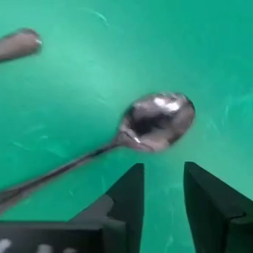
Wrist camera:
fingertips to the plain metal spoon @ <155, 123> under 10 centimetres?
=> yes
